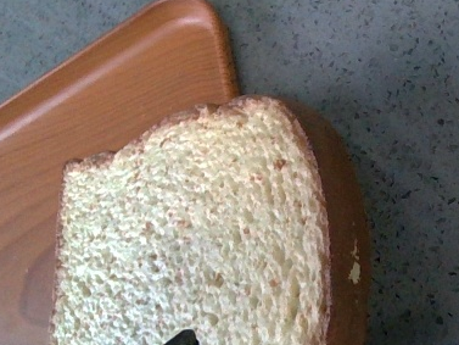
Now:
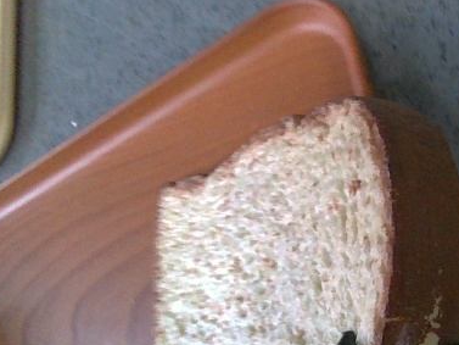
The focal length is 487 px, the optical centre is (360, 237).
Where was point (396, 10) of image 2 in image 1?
[261, 7]
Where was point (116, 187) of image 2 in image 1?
[18, 167]
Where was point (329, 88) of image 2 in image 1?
[204, 73]
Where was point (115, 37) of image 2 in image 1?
[24, 31]
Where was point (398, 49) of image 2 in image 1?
[261, 40]
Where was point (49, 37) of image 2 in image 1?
out of view
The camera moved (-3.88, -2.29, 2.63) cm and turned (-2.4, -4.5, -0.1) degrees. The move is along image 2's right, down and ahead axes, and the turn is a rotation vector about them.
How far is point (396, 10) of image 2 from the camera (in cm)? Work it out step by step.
In image 1: (261, 7)
Lens distortion: small
With the camera's turn undone = (261, 7) rotated by (2.4, 4.5, 0.1) degrees = (299, -15)
Disparity in x = 299 - 396 = -97 px
Pixels from centre = 299 - 360 = -61 px
Depth = (focal length · move right - pixels from centre · move ahead) / disparity = (487 · (-3.88) - (-61) · 2.63) / (-97) = (-1889.56 - (-160.43)) / (-97) = -1729.13 / (-97) = 17.8 cm
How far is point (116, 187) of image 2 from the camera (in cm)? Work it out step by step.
In image 1: (18, 167)
Lens distortion: too large to triangulate
Estimated depth ≈ 23.6 cm
